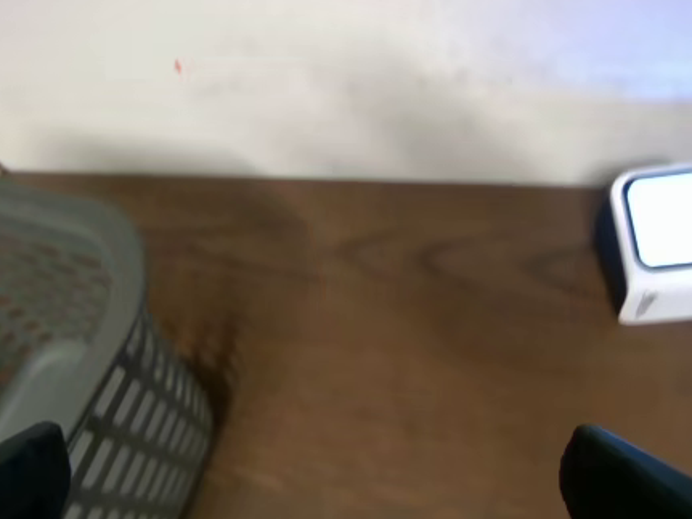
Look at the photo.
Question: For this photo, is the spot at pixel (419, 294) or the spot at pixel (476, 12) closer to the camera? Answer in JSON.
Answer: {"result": "spot at pixel (476, 12)"}

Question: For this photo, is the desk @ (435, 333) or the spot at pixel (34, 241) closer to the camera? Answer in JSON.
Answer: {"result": "spot at pixel (34, 241)"}

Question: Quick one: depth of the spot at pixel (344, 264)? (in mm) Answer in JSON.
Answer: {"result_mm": 575}

